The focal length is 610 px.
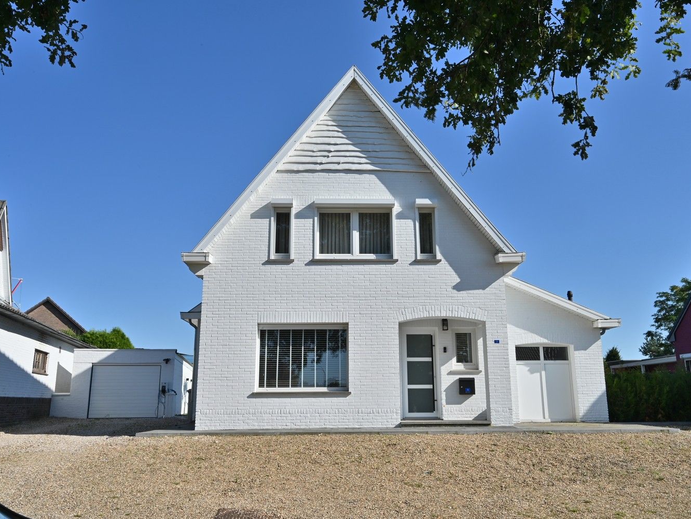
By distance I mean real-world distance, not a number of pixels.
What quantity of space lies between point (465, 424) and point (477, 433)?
1.11 meters

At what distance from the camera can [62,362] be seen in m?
24.7

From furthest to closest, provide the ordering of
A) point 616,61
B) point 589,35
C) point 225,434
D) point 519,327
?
point 519,327 > point 225,434 > point 616,61 > point 589,35

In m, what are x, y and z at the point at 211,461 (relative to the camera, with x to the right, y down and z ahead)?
(-2.41, 3.65, 11.08)

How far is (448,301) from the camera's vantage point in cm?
1467

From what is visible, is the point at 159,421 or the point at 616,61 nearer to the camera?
the point at 616,61

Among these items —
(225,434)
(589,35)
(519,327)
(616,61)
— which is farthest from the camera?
(519,327)

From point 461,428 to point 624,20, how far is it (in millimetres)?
9197

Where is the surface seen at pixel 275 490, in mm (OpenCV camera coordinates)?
(-1071, 3512, 9333)

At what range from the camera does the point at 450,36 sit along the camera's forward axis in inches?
280

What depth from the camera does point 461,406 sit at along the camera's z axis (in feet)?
48.6

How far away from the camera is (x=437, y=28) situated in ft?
24.0

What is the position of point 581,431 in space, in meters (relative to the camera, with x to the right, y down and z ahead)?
(5.21, 3.78, 13.36)

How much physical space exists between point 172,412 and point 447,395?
13.4 m

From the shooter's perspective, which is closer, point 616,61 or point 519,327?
point 616,61

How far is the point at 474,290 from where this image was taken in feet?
48.4

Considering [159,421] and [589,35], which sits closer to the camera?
[589,35]

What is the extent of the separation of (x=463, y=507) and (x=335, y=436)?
16.0 feet

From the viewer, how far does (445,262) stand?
1486 cm

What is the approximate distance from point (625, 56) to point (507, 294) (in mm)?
9985

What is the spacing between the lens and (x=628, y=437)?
13.0 meters

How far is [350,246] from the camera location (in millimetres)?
15055

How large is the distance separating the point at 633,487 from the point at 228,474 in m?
6.52
